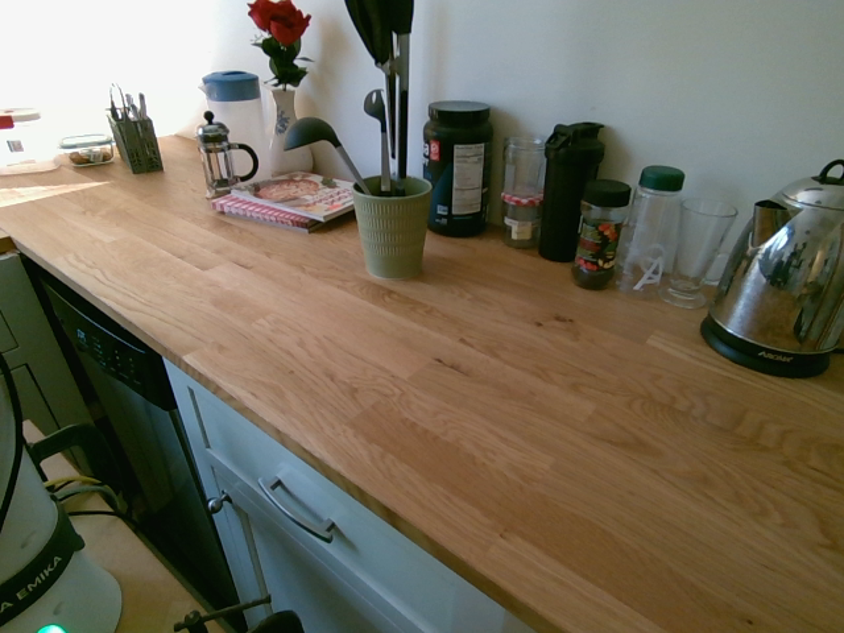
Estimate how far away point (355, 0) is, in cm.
64.0
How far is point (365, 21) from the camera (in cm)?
65.6
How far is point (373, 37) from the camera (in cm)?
66.9
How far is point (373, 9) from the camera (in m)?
0.636
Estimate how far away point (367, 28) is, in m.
0.663
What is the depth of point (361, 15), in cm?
65.2
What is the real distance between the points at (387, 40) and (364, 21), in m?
0.036
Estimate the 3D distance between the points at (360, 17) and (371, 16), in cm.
1.8
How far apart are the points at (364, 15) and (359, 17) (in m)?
0.011
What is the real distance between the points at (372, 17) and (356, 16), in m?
0.025
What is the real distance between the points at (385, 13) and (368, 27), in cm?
2.7
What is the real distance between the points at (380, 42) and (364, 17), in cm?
3.4
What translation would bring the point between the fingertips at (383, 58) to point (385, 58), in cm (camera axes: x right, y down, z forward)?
0.4, 0.4, -0.9
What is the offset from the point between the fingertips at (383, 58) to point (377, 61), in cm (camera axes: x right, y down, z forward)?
-0.7, 0.6, -0.6
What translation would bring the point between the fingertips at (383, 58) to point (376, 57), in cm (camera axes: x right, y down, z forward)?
-0.8, 0.4, -1.1
